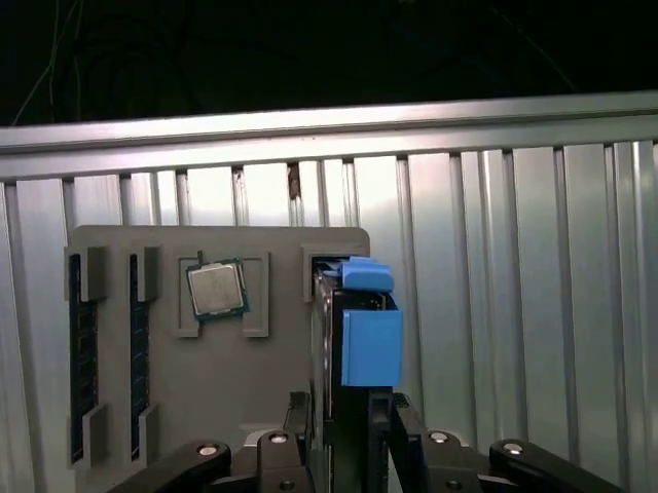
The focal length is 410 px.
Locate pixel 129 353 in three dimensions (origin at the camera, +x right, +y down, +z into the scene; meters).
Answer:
(-0.127, 0.065, 0.257)

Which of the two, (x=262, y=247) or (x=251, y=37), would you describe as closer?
(x=262, y=247)

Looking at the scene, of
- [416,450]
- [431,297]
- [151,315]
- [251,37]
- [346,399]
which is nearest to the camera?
[416,450]

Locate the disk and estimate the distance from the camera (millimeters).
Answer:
[370,344], 132 millimeters

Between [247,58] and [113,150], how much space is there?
0.829m

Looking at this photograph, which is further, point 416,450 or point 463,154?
point 463,154

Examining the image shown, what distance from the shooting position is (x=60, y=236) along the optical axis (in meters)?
0.286

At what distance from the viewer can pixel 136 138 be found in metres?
0.286

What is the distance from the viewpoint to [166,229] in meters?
0.286

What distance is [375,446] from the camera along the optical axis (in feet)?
0.449

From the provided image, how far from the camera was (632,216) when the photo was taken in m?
0.309

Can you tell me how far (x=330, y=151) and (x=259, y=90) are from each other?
80.1 cm

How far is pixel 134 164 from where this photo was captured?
0.288 m

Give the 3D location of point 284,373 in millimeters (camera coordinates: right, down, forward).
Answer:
(-32, 86, 289)

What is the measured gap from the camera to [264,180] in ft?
0.962

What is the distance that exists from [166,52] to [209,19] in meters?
0.137

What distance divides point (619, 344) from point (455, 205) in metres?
0.168

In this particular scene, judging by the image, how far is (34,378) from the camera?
0.287 meters
